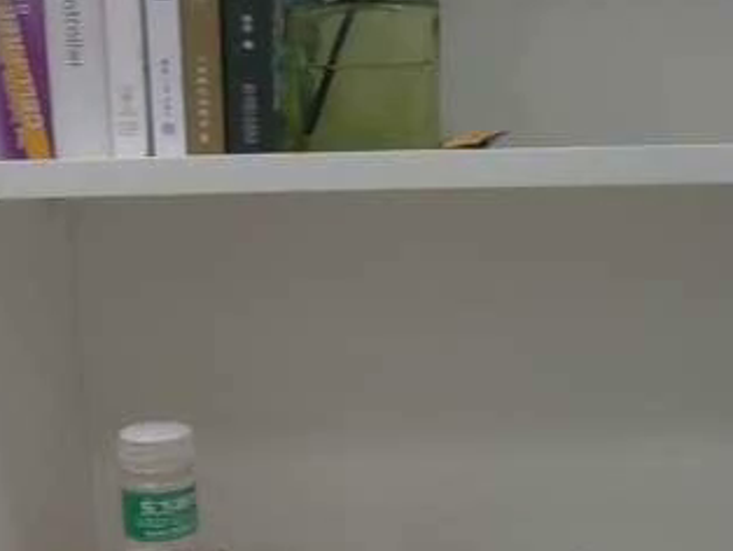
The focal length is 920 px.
Prompt: Tell me how far into the scene pixel <36, 236> sits, measured from the camera.
A. 99 millimeters B. 180 millimeters C. 586 millimeters D. 324 millimeters
Response: C. 586 millimeters

Prompt: How far does pixel <694, 542> lie from the point of view of this shot?
A. 477 millimeters B. 714 millimeters
Response: B. 714 millimeters

Prompt: Estimate the camera's range to pixel <262, 300>.
A. 2031 millimeters B. 1179 millimeters C. 684 millimeters
Response: C. 684 millimeters

Prompt: What's the as-the-crow-flies distance from pixel <138, 540> to pixel <615, 540>?
A. 402 millimeters B. 227 millimeters
Response: A. 402 millimeters

Prompt: depth of pixel <377, 335>
A. 690 millimeters B. 2592 millimeters C. 1337 millimeters
Response: A. 690 millimeters

Prompt: distance from camera to pixel <615, 540>?
A. 2867 millimeters B. 1429 millimeters C. 5754 millimeters D. 712 millimeters
Response: D. 712 millimeters

Prompt: What's the distance from my viewpoint to pixel <92, 47>?
A. 715 millimeters B. 486 millimeters
Response: B. 486 millimeters

Prompt: please estimate depth for pixel <138, 540>
A. 809 millimeters B. 470 millimeters
Response: B. 470 millimeters

